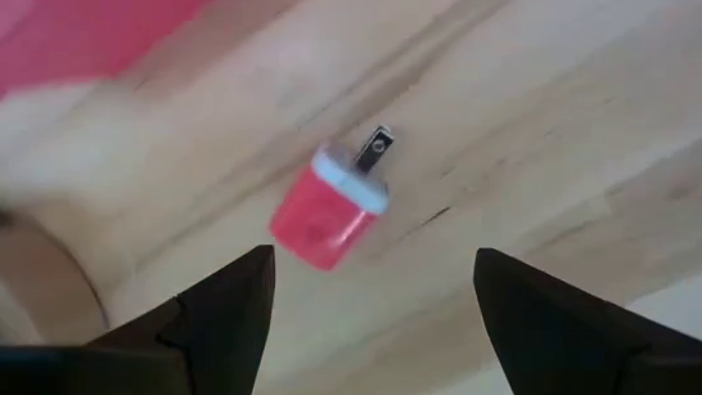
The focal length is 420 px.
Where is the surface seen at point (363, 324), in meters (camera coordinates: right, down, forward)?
(0.005, 0.054, 0.179)

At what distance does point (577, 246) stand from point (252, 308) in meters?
0.130

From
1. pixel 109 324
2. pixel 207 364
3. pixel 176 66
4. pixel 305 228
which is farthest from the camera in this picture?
pixel 109 324

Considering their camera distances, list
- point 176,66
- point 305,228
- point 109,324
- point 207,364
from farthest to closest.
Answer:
point 109,324 > point 176,66 > point 305,228 > point 207,364

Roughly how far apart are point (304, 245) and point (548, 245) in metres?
0.094

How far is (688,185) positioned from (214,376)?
6.62 inches

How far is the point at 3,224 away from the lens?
0.173m

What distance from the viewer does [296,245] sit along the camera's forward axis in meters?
0.141

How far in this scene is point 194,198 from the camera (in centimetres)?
17.4

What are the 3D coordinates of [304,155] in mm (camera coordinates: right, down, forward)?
(-19, -17, 164)

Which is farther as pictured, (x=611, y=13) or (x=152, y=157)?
(x=152, y=157)

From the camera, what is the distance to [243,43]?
0.156 metres

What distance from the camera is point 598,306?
7.3 centimetres

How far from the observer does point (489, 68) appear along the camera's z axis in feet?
0.488

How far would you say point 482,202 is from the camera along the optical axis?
0.160m

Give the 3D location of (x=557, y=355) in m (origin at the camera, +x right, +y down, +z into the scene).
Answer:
(0.036, 0.027, 0.073)

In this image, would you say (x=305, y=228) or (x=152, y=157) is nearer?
(x=305, y=228)

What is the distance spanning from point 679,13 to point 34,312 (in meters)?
0.256

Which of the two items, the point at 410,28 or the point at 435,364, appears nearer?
the point at 410,28

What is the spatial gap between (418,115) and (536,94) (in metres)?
0.042

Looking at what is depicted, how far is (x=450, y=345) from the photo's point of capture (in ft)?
0.577

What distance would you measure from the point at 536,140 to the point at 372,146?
0.196 feet

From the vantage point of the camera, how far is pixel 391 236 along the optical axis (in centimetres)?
16.8
